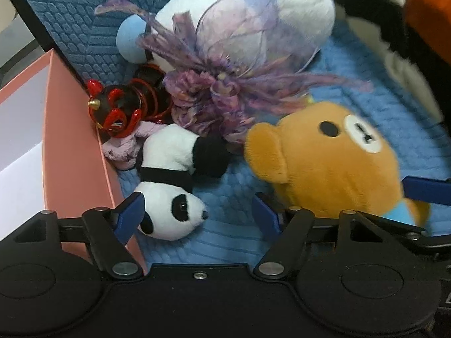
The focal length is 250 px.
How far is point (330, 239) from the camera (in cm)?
8.9
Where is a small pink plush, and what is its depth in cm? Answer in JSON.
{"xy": [122, 151], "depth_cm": 26.5}
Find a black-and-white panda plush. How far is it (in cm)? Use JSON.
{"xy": [174, 152], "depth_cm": 22.6}
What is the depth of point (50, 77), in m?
0.22
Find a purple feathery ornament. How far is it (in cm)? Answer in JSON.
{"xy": [207, 86], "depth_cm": 22.2}
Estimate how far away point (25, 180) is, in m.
0.33
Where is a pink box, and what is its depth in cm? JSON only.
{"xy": [33, 145], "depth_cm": 35.3}
